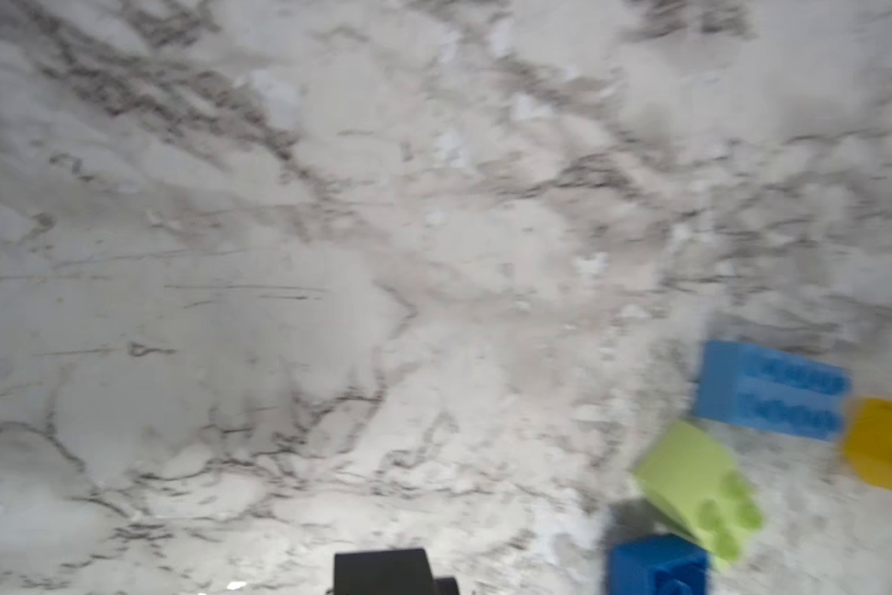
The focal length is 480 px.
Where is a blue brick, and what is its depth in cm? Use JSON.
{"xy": [763, 389], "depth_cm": 20.0}
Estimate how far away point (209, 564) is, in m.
0.150
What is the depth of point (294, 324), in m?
0.154
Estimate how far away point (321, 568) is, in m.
0.162
